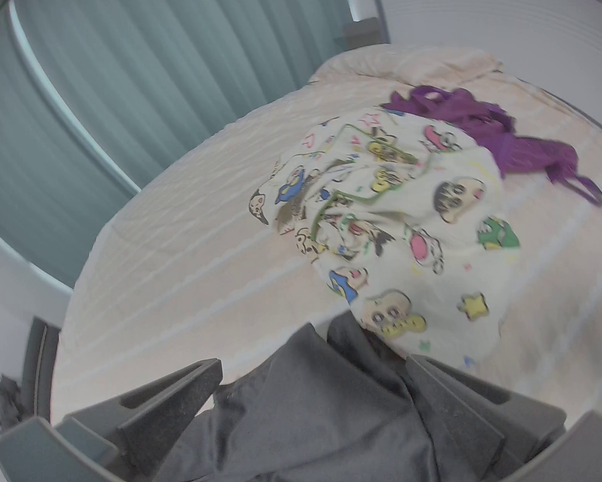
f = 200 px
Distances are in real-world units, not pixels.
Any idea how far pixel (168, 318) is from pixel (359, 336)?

The estimated distance from pixel (359, 336) to pixel (168, 318) is 11.6 in.

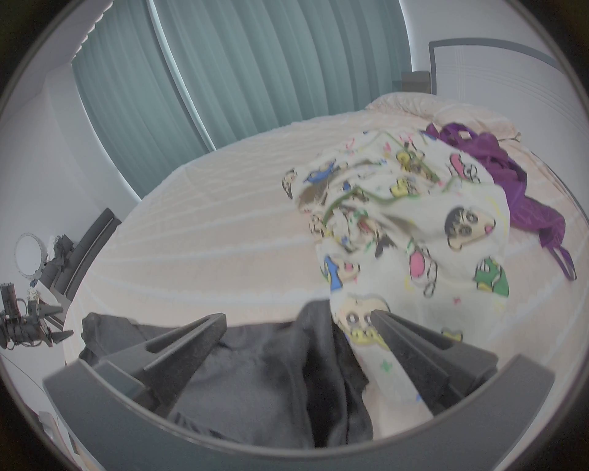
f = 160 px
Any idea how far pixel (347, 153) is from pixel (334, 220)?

The estimated distance from pixel (334, 220) to pixel (347, 153) is 3.8 in.

